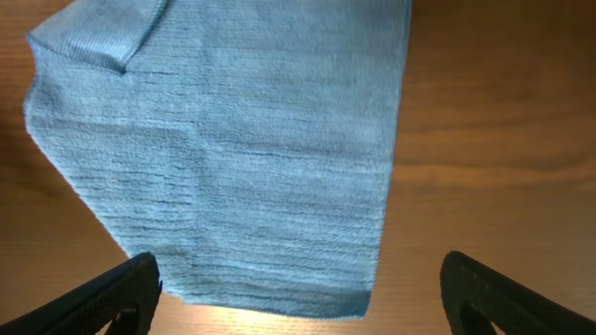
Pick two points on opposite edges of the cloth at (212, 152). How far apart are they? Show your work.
Actual size ≈ 29.9 cm
Edges: (38, 145), (391, 160)
Size in the image = sqrt((391 - 38)^2 + (160 - 145)^2) = 353 px
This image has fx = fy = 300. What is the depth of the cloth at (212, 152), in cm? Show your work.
Depth = focal length * actual size / size in the image = 300 * 29.9 / 353 = 25.4 cm
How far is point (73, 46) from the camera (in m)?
0.25
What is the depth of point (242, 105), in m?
0.24
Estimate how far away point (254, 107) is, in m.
0.24
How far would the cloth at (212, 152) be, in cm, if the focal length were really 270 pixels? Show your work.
Depth = focal length * actual size / size in the image = 270 * 29.9 / 353 = 22.9 cm
